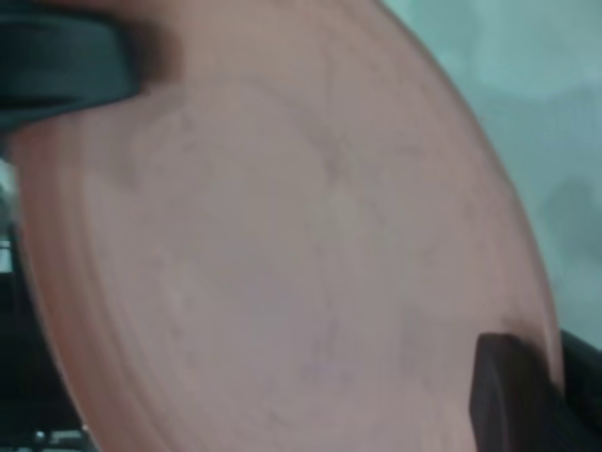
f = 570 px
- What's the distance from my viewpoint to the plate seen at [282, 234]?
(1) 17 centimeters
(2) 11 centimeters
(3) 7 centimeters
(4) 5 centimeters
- (1)
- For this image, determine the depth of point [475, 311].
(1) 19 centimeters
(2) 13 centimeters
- (2)
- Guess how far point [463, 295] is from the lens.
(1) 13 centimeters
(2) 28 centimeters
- (1)
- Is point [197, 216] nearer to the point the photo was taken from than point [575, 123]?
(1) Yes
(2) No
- (1)
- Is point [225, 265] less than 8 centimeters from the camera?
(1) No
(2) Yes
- (1)
